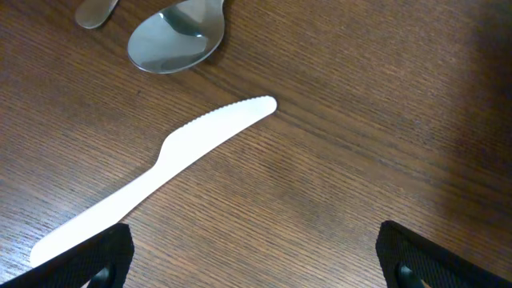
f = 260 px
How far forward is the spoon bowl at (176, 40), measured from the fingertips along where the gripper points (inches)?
approx. 4.0 inches
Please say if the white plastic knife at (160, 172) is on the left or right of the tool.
left
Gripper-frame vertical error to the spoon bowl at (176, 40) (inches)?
2.3 inches up
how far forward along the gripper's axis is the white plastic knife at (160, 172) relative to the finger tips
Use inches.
approx. 2.6 inches
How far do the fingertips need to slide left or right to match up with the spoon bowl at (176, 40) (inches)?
1.9 inches left
